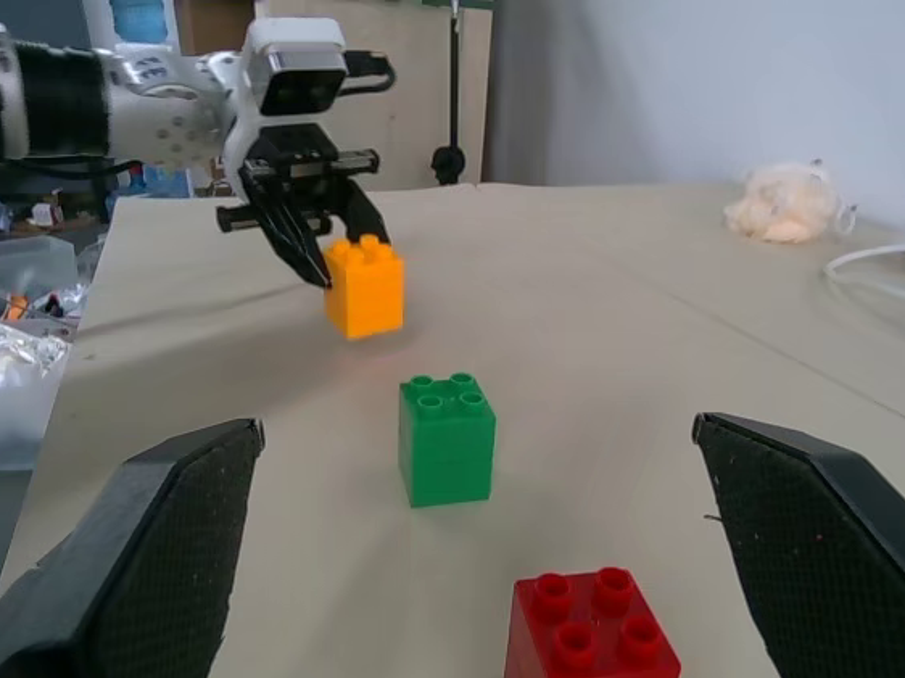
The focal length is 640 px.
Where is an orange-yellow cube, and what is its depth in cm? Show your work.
Pixel: (367, 269)
Edge pixels: (364, 235), (364, 335)
Size in pixels = 335 - 235 = 100 px
True size ~ 5.3 cm
Depth = focal length * true size / size in pixels = 640 * 5.3 / 100 = 33.9 cm
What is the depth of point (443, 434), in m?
0.23
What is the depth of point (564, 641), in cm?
14.3
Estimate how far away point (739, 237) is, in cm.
64.8
